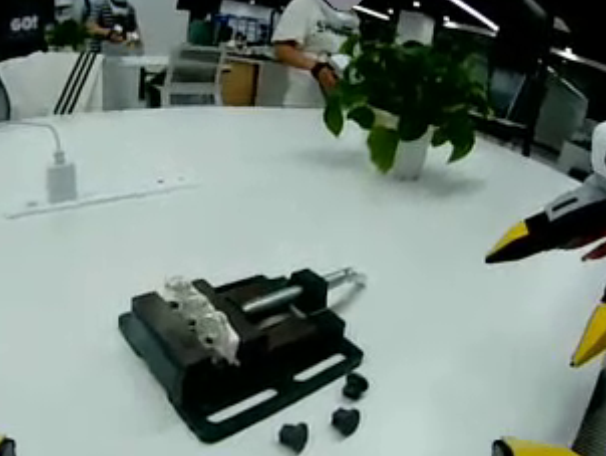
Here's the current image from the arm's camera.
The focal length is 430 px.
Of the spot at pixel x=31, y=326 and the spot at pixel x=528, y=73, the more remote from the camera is the spot at pixel x=528, y=73.
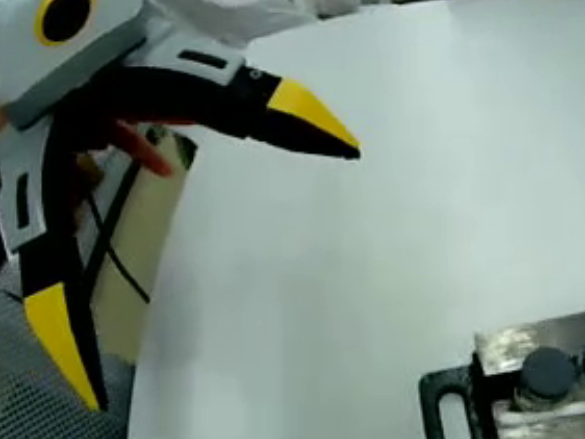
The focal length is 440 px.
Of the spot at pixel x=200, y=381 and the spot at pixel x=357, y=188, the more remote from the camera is the spot at pixel x=357, y=188.
